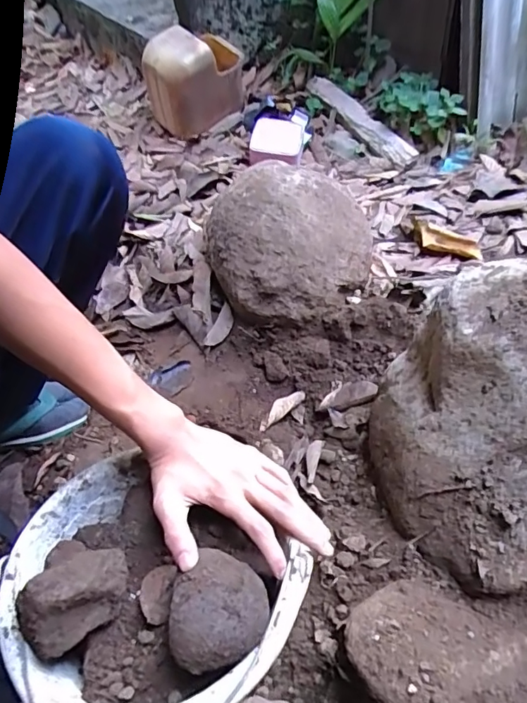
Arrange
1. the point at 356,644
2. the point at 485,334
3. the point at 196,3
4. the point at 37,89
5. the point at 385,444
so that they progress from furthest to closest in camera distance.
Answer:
1. the point at 37,89
2. the point at 196,3
3. the point at 385,444
4. the point at 485,334
5. the point at 356,644

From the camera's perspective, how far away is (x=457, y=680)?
38.7 centimetres

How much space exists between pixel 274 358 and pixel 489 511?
356 millimetres

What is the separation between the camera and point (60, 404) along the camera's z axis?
0.68 meters

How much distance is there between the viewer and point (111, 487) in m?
0.50

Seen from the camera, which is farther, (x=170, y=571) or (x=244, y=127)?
(x=244, y=127)

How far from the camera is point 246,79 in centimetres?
128.8

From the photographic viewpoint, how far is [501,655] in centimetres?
41.0

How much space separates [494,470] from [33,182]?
497 mm

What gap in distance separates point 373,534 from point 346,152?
2.736 ft

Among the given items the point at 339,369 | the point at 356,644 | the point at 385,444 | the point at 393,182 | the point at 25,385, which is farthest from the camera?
the point at 393,182

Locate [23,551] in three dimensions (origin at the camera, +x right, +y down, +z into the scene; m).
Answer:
(-0.212, 0.177, 0.435)

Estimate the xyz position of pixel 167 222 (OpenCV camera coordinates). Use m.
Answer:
(-0.190, -0.255, 0.972)

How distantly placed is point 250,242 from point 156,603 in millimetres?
478

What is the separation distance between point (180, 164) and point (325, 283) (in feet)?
1.85

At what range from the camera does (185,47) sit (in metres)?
1.03

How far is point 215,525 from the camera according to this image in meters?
0.45

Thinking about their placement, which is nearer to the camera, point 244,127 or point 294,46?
point 244,127

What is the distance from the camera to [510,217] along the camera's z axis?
0.92 meters

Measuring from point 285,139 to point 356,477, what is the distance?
29.16 inches

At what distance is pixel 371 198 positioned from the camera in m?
1.00

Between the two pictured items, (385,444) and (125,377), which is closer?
(125,377)

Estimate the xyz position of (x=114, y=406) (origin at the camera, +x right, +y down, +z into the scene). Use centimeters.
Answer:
(-13.0, 4.8, 42.8)
